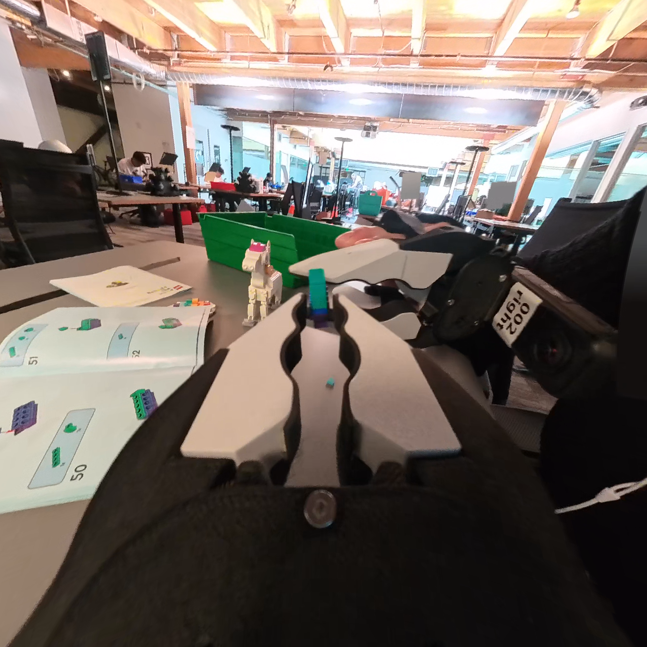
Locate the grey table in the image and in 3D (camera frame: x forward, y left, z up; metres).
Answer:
[133,255], at (0.606, 0.425, 0.152)

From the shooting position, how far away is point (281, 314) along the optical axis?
113 millimetres

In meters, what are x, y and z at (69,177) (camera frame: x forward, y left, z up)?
(1.586, 1.483, 0.853)

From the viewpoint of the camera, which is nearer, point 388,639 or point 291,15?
point 388,639

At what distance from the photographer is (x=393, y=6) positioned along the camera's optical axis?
3947mm

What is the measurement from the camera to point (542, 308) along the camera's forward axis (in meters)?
0.17

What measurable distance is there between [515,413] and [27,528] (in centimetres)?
57.2

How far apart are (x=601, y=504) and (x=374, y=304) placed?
0.19 meters

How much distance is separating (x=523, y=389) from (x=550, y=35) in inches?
220.13

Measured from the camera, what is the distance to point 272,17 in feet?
14.43

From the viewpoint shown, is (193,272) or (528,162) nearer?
(193,272)

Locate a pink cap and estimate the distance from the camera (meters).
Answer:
[257,247], 0.336 meters

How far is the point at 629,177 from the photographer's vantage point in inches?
167.08

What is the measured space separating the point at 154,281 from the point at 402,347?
1.657 feet

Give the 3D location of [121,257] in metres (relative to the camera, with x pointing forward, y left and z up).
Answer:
(0.590, 0.439, 0.144)

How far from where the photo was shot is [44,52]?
4884mm

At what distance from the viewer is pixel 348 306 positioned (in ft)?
0.40

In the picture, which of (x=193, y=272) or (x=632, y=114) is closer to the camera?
(x=193, y=272)

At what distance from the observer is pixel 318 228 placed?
0.67 metres
